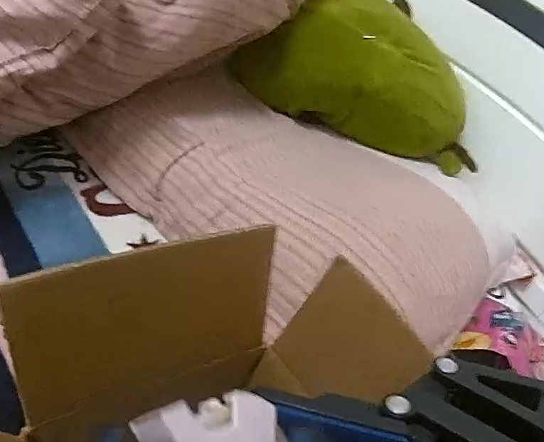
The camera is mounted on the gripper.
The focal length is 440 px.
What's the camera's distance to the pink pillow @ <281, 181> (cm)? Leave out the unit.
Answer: 43.8
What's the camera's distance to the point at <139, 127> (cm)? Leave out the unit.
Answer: 46.5
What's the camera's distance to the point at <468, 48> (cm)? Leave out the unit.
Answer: 59.4
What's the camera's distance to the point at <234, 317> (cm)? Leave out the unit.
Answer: 20.6
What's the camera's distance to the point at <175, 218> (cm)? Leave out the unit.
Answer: 41.3
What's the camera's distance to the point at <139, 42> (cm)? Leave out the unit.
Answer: 41.2
